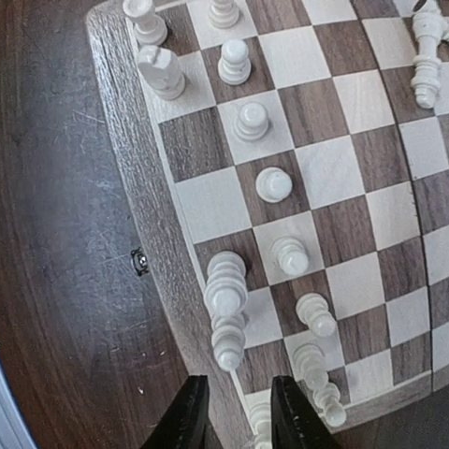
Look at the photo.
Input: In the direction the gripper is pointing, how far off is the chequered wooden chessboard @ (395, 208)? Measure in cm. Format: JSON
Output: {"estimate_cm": 7.9}
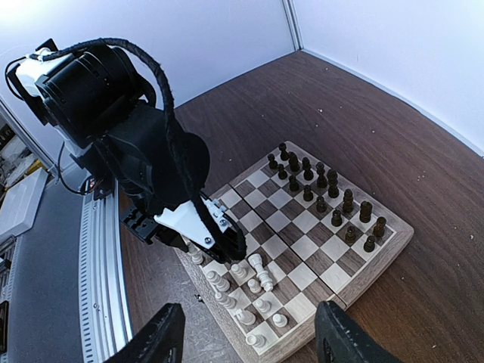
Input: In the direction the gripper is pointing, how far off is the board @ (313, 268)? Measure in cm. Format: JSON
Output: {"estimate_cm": 18.2}
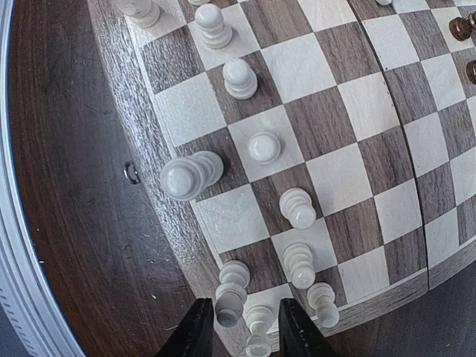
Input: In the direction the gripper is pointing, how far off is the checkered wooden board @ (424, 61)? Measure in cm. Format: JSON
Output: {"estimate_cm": 6.5}
